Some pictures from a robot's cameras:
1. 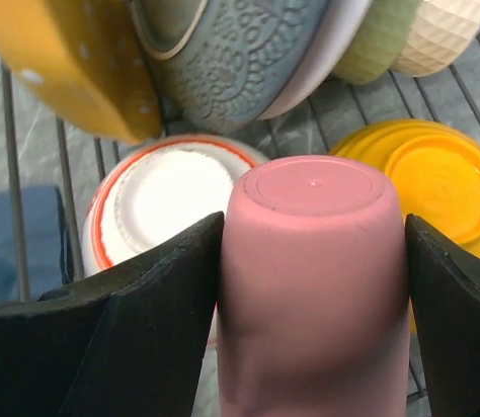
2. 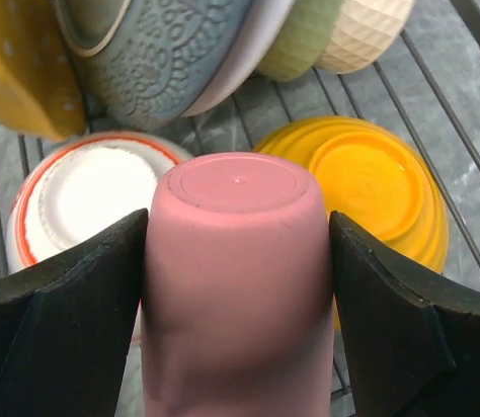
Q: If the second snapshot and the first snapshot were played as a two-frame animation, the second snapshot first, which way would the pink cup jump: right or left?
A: right
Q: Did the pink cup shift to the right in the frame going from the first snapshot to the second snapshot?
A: no
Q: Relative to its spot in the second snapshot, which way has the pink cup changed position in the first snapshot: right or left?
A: right
